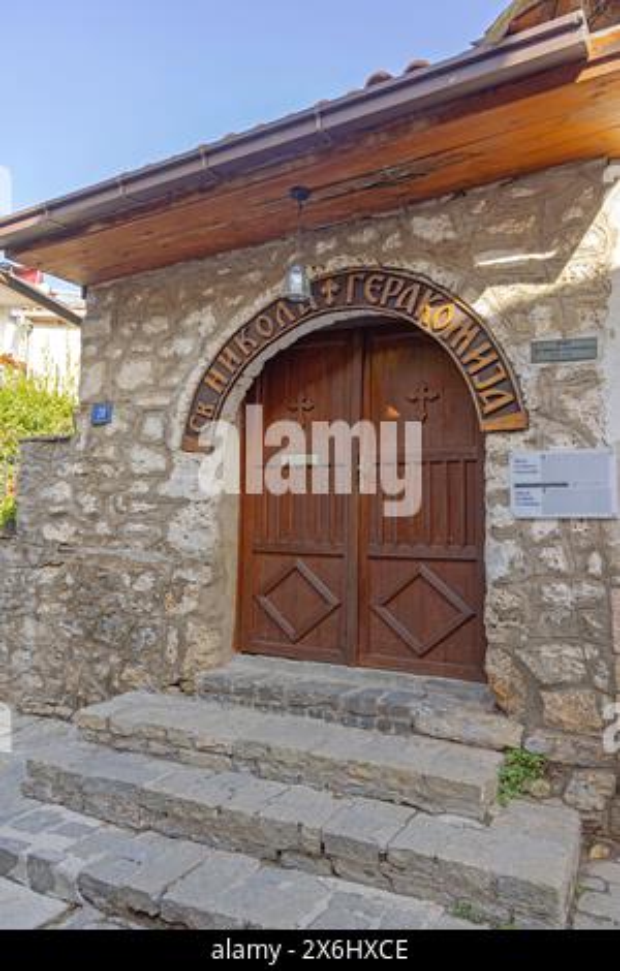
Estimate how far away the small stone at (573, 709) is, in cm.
269.5
